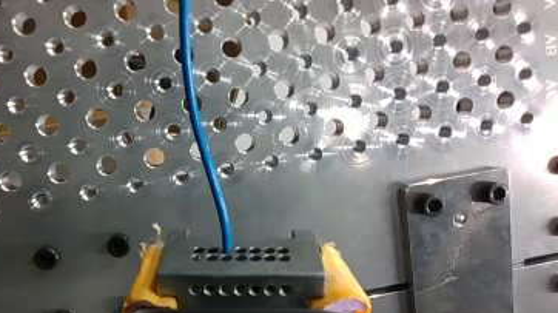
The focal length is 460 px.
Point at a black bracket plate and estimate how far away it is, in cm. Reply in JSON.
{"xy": [455, 262], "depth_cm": 21.9}
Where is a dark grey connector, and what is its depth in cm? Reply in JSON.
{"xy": [241, 265], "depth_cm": 11.4}
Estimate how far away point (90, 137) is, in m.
0.19
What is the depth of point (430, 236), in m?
0.21
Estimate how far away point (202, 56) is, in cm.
19.3
